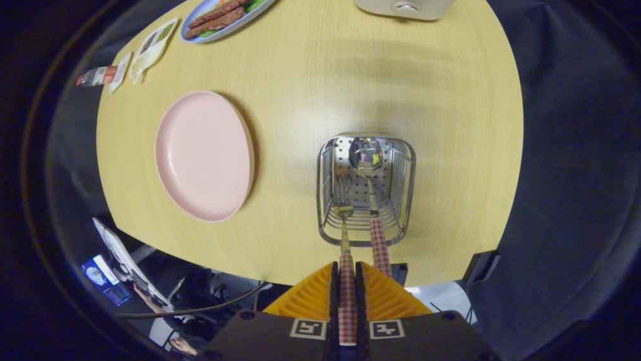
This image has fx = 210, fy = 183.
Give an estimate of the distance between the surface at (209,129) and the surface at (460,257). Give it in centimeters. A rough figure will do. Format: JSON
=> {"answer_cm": 48}
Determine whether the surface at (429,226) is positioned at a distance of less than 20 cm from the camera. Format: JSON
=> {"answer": false}
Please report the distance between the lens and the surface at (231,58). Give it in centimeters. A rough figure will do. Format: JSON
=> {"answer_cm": 24}
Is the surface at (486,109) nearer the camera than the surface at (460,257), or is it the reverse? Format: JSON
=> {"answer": "surface at (486,109)"}
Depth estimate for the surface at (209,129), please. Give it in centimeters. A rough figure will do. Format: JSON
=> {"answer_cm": 27}
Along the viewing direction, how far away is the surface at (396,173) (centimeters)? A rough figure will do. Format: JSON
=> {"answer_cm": 24}
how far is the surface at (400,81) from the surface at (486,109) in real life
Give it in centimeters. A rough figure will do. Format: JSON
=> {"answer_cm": 14}
